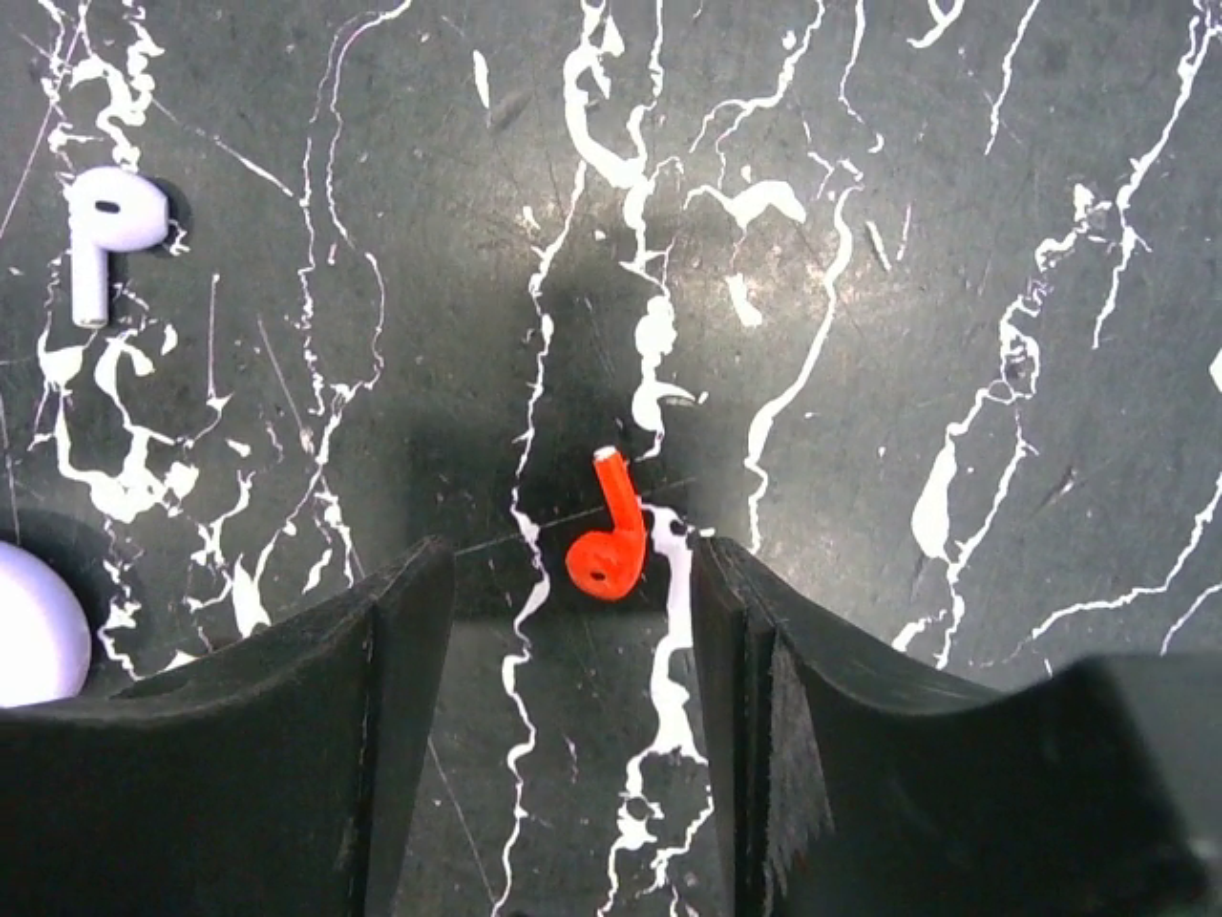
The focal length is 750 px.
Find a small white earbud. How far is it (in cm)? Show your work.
Pixel: (117, 209)
Opposite edges: (71, 248), (153, 245)
Span in the image = sqrt((153 - 71)^2 + (248 - 245)^2) = 82 px
Physical span ≈ 1.7 cm
Distance from the camera = focal length * physical span / span in the image = 750 * 1.7 / 82 = 15.5 cm
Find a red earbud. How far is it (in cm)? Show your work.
Pixel: (604, 562)
Opposite edges: (595, 597), (627, 477)
Span in the image = sqrt((627 - 595)^2 + (597 - 477)^2) = 124 px
Physical span ≈ 2.7 cm
Distance from the camera = focal length * physical span / span in the image = 750 * 2.7 / 124 = 16.3 cm
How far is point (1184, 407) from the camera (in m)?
0.166
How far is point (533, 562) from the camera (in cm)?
17.2
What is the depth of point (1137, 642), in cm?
17.9
